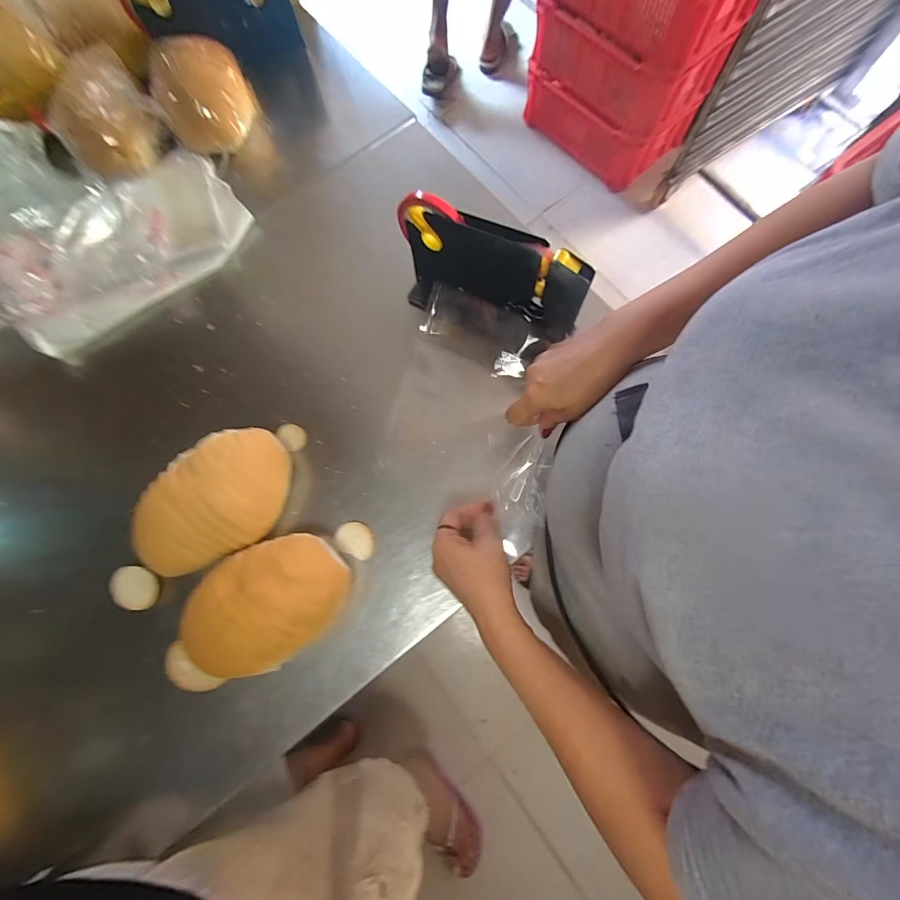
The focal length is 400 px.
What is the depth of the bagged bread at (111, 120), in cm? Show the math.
Edge pixels: (67, 57), (149, 169)
Physical size: about 19.6 cm
Size in the image = sqrt((149 - 67)^2 + (169 - 57)^2) = 139 px
Distance = focal length * physical size / size in the image = 400 * 19.6 / 139 = 56.4 cm
